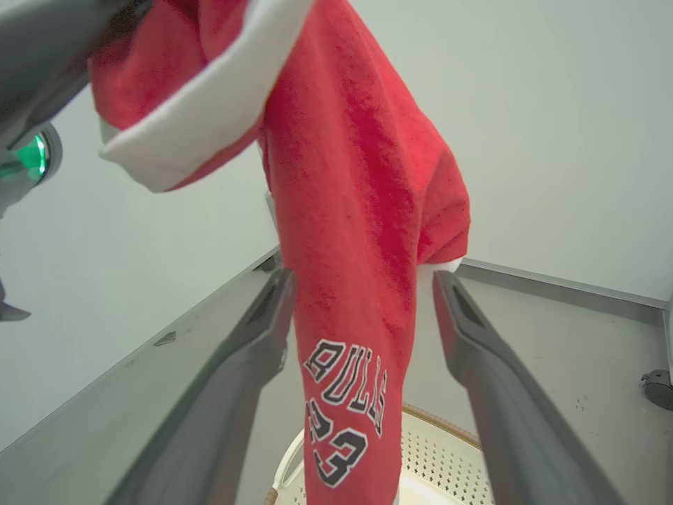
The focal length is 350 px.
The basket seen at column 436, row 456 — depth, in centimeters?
About 46.0 centimeters.

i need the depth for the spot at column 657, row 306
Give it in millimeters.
About 645 millimeters.

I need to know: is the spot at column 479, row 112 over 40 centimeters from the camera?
Yes.

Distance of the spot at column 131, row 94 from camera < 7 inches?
Yes.

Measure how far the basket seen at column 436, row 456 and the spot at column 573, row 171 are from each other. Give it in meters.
About 0.567 meters.

